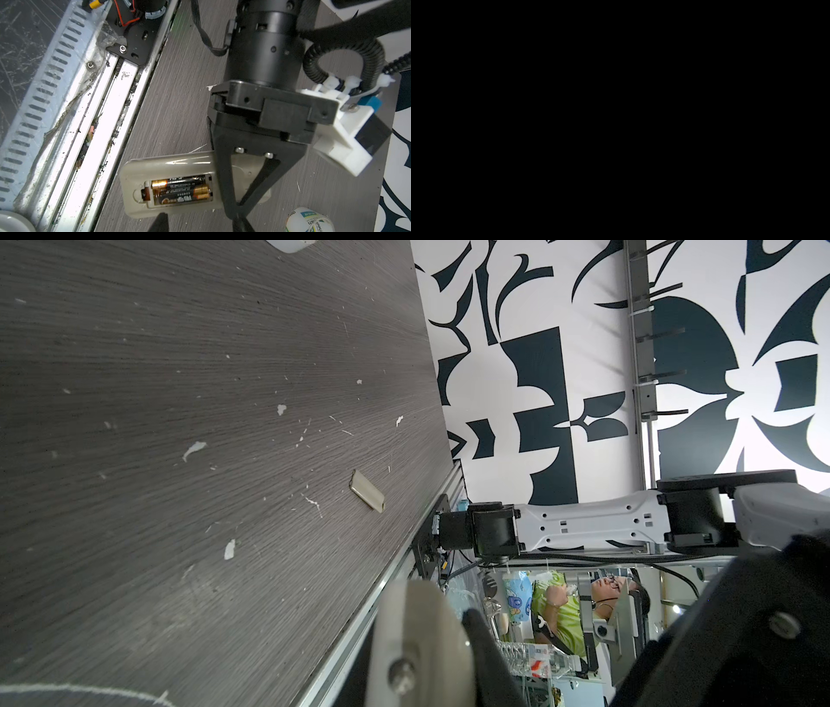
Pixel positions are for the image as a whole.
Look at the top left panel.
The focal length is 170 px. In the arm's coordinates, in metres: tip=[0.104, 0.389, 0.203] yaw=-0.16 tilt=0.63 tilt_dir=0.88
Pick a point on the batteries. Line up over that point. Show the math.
Batteries: at (180, 189)
Going straight down, the gripper lands at: (179, 194)
Gap right in the picture ≈ 0.000 m
Gap up in the picture ≈ 0.004 m
Picture right, in the arm's axes = (cos(yaw), sin(yaw)) = (cos(-0.16), sin(-0.16)) = (0.987, -0.159)
Picture up, in the arm's axes = (-sin(yaw), cos(yaw)) = (0.159, 0.987)
Move = gap right × picture right + gap up × picture up = 0.000 × (0.987, -0.159) + 0.004 × (0.159, 0.987) = (0.001, 0.004) m
Goal = tip + move = (0.104, 0.389) + (0.001, 0.004) = (0.105, 0.393) m
Distance to move = √(0.001² + 0.004²) = 0.004 m
Lined up already (within 0.02 m)? 0.004 < 0.02, so yes
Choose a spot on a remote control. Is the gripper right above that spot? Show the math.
Remote control: at (140, 181)
Going straight down, the gripper lands at: (179, 194)
Gap right in the picture ≈ -0.032 m
Gap up in the picture ≈ 0.011 m
Picture right, in the arm's axes = (cos(yaw), sin(yaw)) = (cos(-0.16), sin(-0.16)) = (0.987, -0.159)
Picture up, in the arm's axes = (-sin(yaw), cos(yaw)) = (0.159, 0.987)
Move = gap right × picture right + gap up × picture up = -0.032 × (0.987, -0.159) + 0.011 × (0.159, 0.987) = (-0.030, 0.016) m
Goal = tip + move = (0.104, 0.389) + (-0.030, 0.016) = (0.074, 0.405) m
Distance to move = √((-0.030)² + 0.016²) = 0.034 m
Lined up (within 0.02 m)? 0.034 ≥ 0.02, so no
